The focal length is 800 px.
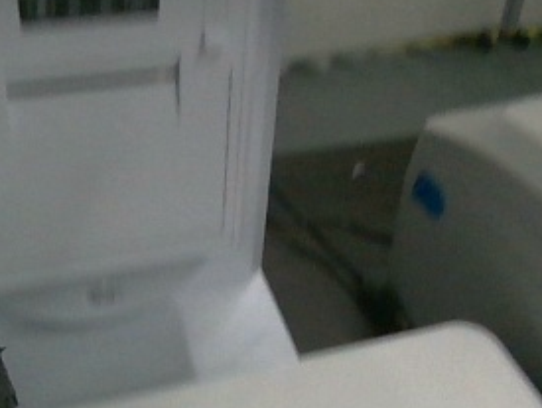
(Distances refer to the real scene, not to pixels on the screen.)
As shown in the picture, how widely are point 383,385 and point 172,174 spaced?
140 mm

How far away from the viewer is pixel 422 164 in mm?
440

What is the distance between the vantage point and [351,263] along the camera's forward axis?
0.569 m

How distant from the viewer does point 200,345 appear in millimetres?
419

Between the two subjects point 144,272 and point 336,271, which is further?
point 336,271

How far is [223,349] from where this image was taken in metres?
0.420

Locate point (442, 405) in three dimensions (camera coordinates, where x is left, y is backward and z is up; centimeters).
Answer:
(-7.9, -36.5, -9.3)

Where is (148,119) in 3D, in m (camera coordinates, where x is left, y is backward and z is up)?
(0.050, -0.324, 0.035)

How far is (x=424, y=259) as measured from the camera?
446 mm

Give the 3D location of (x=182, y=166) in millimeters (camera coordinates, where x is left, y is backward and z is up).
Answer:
(39, -345, 16)

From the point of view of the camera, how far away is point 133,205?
1.137ft

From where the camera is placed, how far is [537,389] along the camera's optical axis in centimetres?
37.4

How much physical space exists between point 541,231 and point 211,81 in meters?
0.166

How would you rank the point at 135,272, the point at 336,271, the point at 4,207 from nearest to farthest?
the point at 4,207 → the point at 135,272 → the point at 336,271

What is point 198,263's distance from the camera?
42.2cm

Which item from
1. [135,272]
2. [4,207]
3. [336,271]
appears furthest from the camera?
[336,271]

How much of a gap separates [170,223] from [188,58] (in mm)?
81

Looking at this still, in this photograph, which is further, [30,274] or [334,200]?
[334,200]

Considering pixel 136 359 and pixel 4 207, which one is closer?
pixel 4 207

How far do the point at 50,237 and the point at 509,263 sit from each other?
0.701ft

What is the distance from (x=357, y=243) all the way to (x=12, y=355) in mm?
275

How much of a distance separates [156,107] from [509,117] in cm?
21.8

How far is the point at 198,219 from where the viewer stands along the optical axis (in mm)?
365
